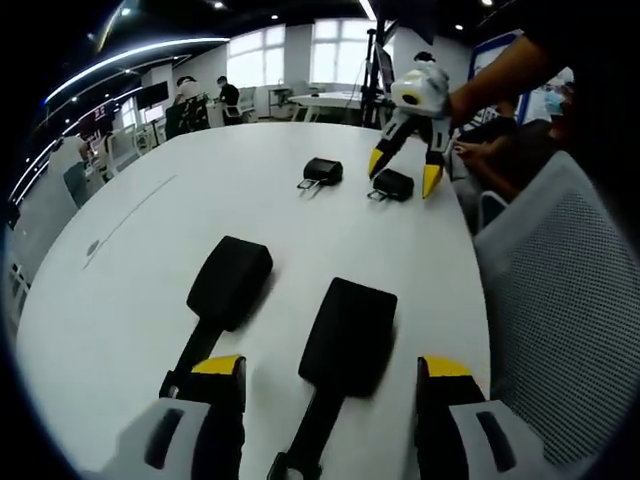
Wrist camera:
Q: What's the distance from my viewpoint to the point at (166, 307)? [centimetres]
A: 15.2 centimetres.
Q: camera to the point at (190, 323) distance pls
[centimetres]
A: 14.6 centimetres.
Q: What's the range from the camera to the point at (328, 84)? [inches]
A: 121.8 inches.
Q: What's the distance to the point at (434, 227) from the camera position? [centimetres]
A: 24.3 centimetres.
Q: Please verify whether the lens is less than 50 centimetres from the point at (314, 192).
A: Yes.
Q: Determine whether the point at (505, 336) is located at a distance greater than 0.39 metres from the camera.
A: No.
